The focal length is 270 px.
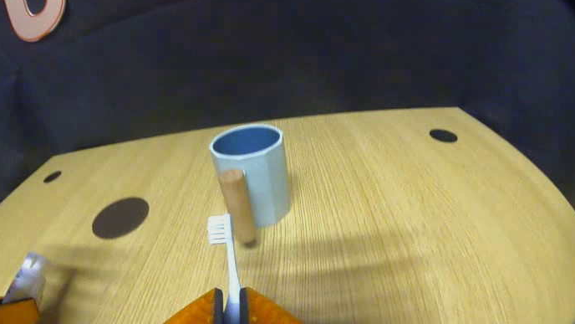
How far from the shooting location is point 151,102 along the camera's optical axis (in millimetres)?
489

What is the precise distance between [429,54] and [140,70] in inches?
22.40

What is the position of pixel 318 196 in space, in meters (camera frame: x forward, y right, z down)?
(0.311, 0.038, 0.045)

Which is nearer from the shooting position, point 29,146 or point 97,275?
point 97,275

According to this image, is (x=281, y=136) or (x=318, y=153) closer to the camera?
(x=281, y=136)

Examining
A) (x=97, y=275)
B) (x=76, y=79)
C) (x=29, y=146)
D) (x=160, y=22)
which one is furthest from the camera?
(x=29, y=146)

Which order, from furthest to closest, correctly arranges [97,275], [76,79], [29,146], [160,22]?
1. [29,146]
2. [76,79]
3. [160,22]
4. [97,275]

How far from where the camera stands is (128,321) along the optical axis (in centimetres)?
16.3

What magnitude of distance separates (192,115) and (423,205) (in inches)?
17.87

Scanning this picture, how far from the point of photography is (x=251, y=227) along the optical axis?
0.752ft

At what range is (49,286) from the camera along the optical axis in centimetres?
18.2

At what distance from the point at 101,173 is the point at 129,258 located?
27.8cm

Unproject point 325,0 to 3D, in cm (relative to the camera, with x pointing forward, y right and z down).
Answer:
(37.2, 8.3, -30.6)

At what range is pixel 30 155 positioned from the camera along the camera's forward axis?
19.82 inches

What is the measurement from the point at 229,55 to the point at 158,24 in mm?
150

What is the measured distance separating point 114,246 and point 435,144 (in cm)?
49.2

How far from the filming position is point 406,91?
489mm

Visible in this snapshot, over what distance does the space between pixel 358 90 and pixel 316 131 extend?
0.437 ft

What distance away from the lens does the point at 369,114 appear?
1.676 ft

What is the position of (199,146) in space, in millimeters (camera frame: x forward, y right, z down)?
(470, -161, -34)

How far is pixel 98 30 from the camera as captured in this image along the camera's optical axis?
36.7 cm

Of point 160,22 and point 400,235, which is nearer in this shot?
point 400,235

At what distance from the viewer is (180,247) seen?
0.250 m
